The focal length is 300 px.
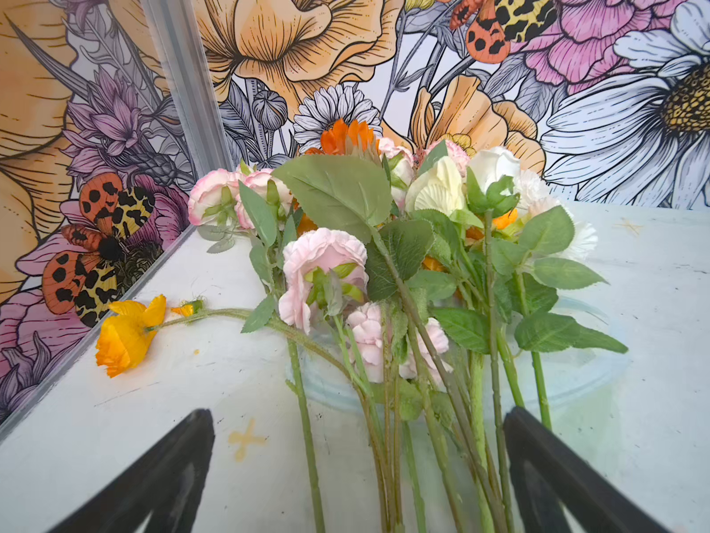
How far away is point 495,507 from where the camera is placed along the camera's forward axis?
0.153 meters

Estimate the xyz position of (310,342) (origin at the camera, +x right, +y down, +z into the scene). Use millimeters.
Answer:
(-32, 49, 213)

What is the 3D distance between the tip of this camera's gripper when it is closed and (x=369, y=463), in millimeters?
110

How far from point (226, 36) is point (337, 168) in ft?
0.966

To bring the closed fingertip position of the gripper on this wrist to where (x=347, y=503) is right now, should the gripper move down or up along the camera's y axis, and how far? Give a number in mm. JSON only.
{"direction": "down", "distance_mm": 76}

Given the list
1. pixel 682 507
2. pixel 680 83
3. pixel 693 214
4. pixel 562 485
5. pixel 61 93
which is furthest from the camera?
pixel 693 214

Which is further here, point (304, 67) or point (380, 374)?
point (304, 67)

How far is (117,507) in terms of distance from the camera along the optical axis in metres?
0.062

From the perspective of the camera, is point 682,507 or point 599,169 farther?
point 599,169

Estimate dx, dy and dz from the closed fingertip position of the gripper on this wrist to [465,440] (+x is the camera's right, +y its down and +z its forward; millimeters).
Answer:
(65, 48, 83)

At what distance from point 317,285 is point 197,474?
12.7cm

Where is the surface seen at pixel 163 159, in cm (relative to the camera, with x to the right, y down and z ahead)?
(-24.5, -12.8, 38.3)

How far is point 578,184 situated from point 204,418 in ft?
1.673

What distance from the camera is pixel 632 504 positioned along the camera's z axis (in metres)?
0.061

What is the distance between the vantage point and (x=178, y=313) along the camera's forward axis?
0.261 metres

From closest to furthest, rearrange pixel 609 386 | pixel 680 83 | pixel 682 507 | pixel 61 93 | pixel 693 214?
pixel 682 507 < pixel 609 386 < pixel 61 93 < pixel 680 83 < pixel 693 214

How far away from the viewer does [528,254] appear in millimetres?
254

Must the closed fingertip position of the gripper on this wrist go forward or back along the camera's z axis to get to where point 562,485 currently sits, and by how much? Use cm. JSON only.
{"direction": "back", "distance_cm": 2.4}

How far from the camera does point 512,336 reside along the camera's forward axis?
0.812ft

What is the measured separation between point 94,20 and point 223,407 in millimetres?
354

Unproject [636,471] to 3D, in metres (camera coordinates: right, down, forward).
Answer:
(0.168, 0.114, 0.180)

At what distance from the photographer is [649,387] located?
217mm

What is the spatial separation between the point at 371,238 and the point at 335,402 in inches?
4.54

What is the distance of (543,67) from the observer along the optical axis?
0.341 m

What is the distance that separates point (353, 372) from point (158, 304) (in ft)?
0.599

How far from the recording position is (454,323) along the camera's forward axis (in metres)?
0.228

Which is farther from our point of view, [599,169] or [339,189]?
[599,169]
